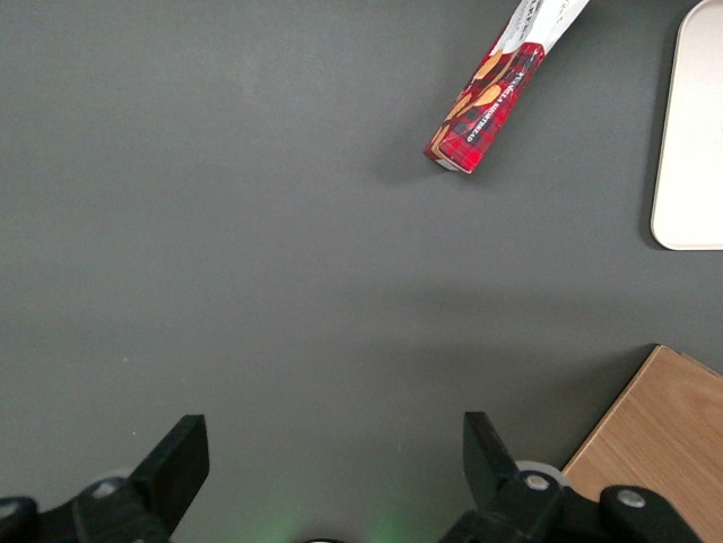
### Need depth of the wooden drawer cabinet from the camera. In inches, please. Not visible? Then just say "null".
About 18.6in.

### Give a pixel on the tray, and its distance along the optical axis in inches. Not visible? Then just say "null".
<691, 170>, 19.5in

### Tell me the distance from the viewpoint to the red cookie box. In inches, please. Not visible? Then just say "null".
About 15.5in.

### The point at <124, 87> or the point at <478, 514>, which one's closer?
The point at <478, 514>.

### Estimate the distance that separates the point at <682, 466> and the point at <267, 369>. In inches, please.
About 18.7in.

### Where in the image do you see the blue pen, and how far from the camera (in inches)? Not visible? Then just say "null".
null

